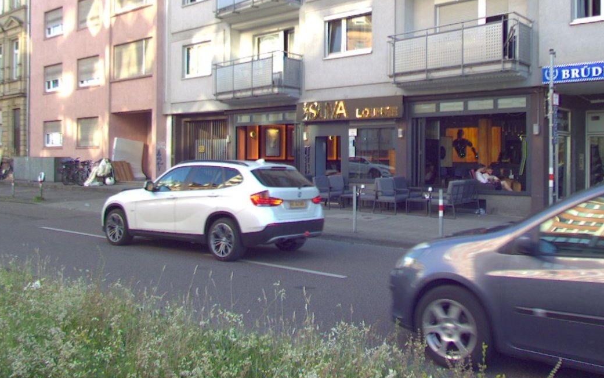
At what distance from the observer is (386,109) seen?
16042 mm

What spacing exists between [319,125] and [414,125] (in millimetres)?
3430

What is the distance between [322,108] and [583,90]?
741cm

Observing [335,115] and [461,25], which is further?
[335,115]

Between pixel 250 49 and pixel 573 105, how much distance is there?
36.4ft

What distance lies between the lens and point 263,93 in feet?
60.1

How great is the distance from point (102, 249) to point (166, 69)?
48.0 feet

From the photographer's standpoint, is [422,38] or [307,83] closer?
[422,38]

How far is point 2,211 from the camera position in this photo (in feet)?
62.0

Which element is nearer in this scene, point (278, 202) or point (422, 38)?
point (278, 202)

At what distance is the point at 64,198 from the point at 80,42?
9.16 metres

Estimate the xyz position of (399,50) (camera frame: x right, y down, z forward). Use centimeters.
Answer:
(258, -355, 1502)

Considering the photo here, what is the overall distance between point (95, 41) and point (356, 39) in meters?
15.5

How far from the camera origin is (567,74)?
1276cm

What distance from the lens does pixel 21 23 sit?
107 ft

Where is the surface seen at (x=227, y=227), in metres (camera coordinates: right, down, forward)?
(-1.11, 0.56, 8.83)

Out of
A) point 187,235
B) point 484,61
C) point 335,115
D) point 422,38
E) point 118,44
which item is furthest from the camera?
point 118,44

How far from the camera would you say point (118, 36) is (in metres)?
25.5

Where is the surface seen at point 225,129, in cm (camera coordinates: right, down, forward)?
(-329, -254, 2534)

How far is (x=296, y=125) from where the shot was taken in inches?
748

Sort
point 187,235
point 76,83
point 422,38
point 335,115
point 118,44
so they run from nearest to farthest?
point 187,235, point 422,38, point 335,115, point 118,44, point 76,83

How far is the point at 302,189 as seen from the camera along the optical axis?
824 cm

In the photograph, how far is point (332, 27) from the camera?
58.5ft
